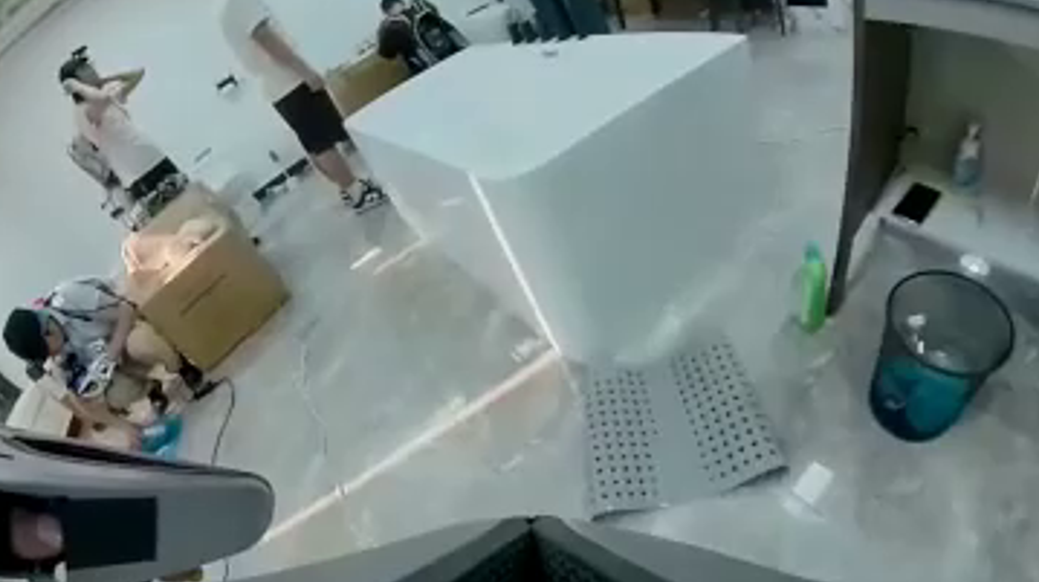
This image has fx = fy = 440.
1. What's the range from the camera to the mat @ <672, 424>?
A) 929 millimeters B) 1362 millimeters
A
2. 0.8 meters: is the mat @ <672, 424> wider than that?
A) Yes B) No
B
